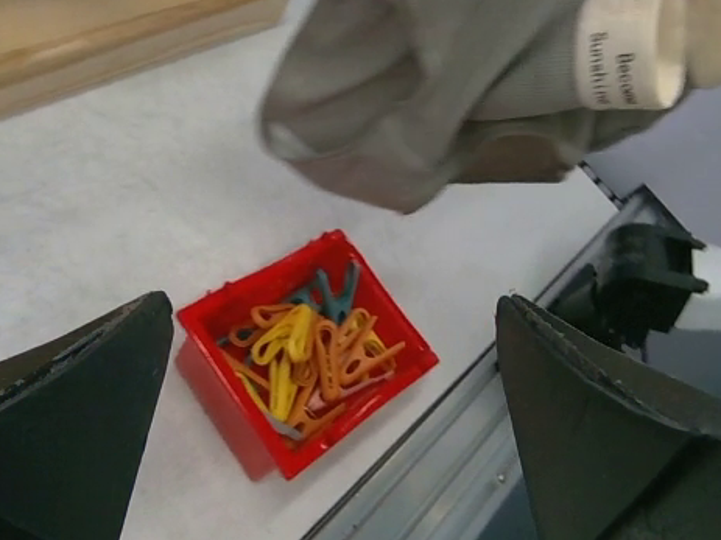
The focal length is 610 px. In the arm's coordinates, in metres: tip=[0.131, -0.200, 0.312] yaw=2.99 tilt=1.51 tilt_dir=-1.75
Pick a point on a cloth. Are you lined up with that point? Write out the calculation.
Cloth: at (513, 30)
Going straight down, the gripper lands at: (135, 519)
Offset right in the image: about 0.084 m
Offset up in the image: about 0.167 m
Image right, in the arm's axes = (cos(yaw), sin(yaw)) = (cos(2.99), sin(2.99)) = (-0.989, 0.151)
Image up, in the arm's axes = (-sin(yaw), cos(yaw)) = (-0.151, -0.989)
Move = offset right * image right + offset up * image up = 0.084 * (-0.989, 0.151) + 0.167 * (-0.151, -0.989) = (-0.108, -0.152) m
New position = tip + move = (0.131, -0.200) + (-0.108, -0.152) = (0.023, -0.352) m
Distance to move = sqrt((-0.108)^2 + (-0.152)^2) = 0.186 m
Lined up (within 0.02 m)? 0.186 >= 0.02, so no
